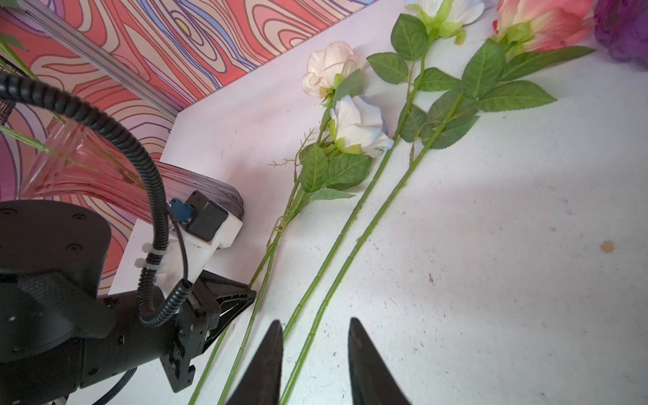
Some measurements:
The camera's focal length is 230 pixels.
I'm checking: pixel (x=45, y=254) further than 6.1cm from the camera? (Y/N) Y
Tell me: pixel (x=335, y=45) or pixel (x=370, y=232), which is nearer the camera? pixel (x=370, y=232)
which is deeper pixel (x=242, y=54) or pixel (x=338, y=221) pixel (x=242, y=54)
